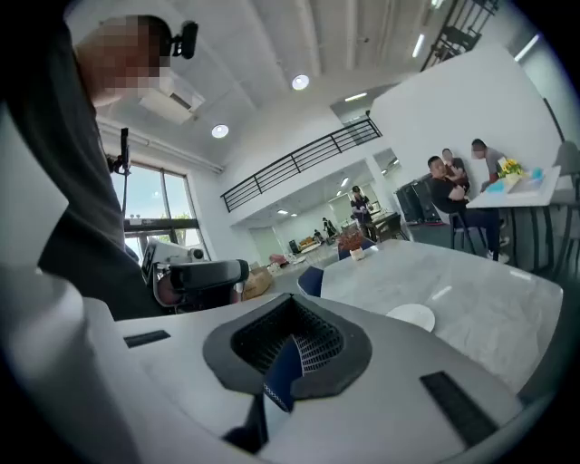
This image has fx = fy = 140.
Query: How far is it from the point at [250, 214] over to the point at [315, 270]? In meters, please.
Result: 4.06m
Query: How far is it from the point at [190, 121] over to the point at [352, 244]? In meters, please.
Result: 5.60m
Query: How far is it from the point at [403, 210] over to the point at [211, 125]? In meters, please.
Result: 6.67m
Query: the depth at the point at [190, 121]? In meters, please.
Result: 3.18m
